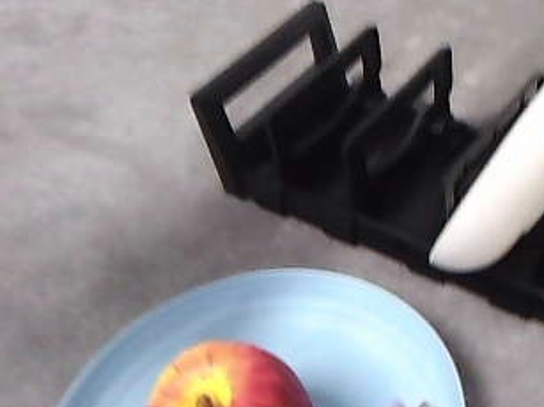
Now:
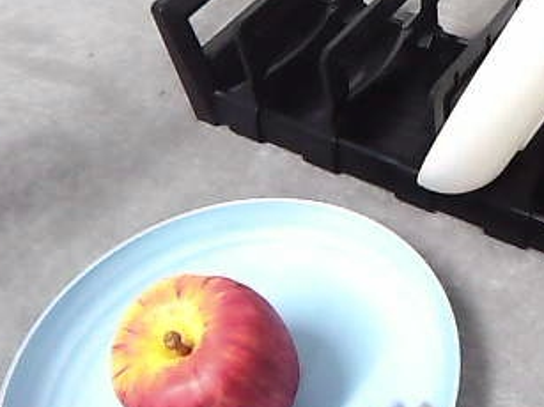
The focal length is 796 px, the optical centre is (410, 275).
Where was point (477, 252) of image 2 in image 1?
[484, 321]
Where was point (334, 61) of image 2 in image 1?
[354, 147]
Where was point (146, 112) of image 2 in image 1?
[179, 186]
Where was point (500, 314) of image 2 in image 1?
[505, 381]
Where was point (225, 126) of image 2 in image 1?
[252, 200]
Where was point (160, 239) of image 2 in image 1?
[191, 306]
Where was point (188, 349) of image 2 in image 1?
out of view
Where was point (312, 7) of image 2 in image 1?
[336, 96]
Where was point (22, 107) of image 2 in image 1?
[64, 179]
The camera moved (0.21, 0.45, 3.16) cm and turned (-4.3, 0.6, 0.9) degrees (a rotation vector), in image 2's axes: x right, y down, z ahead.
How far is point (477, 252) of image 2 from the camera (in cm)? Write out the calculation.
Match in image 1: (484, 321)
Lens distortion: small
Without the rotation = (484, 321) rotated by (4.3, -0.6, -0.9) degrees = (476, 260)
Shift in y = 260 - 252 = 8 px, too small to triangulate
Estimated depth ~ 40.0 cm
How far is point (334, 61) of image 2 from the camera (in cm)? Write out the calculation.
Match in image 1: (354, 147)
Lens distortion: small
Without the rotation = (354, 147) rotated by (4.3, -0.6, -0.9) degrees = (342, 86)
Shift in y = 86 - 61 = 25 px
Pixels from centre = 86 - 275 = -189 px
Depth = (focal length * move down - pixels from centre * move ahead) / shift = (796 * 0.45 - (-189) * 3.16) / 25 = (358.2 - (-597.24)) / 25 = 955.44 / 25 = 38.2 cm
